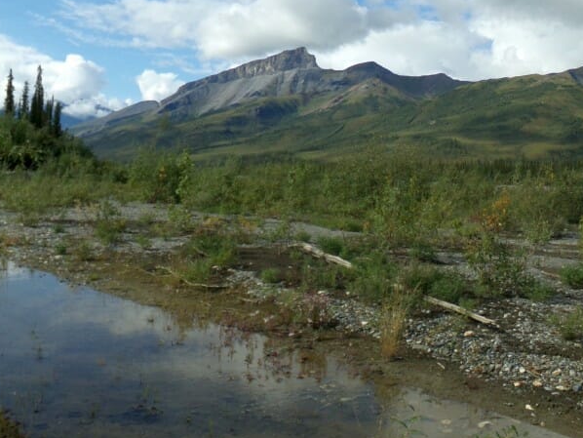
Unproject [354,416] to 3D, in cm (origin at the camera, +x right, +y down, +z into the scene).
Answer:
(129, 397, 1088)

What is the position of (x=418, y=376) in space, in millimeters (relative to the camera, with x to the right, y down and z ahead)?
(3051, 3723, 12665)

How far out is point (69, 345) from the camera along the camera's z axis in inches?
558

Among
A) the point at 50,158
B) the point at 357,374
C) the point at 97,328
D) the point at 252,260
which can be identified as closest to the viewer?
the point at 357,374

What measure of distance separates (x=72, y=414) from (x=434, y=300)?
10.8m

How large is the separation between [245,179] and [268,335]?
21.3 metres

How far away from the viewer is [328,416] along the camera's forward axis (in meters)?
10.9

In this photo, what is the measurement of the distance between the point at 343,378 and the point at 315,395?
117cm

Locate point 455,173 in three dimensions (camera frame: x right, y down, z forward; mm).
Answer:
(11005, -3070, 34293)

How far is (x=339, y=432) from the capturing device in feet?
33.6

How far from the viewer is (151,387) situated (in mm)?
11887

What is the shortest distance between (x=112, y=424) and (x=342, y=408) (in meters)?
4.52

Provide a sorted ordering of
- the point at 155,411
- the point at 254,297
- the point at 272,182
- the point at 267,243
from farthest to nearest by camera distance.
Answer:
1. the point at 272,182
2. the point at 267,243
3. the point at 254,297
4. the point at 155,411

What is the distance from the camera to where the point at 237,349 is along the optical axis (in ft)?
47.0

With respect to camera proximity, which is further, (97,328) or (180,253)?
(180,253)

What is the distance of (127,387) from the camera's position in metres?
11.8

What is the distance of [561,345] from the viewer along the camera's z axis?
45.5 feet

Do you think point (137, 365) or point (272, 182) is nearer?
point (137, 365)

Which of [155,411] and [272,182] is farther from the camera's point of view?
[272,182]

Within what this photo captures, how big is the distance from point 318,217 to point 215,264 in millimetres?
15170

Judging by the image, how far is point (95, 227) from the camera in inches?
1234

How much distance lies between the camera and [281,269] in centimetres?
2174

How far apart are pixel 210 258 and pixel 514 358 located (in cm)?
1312
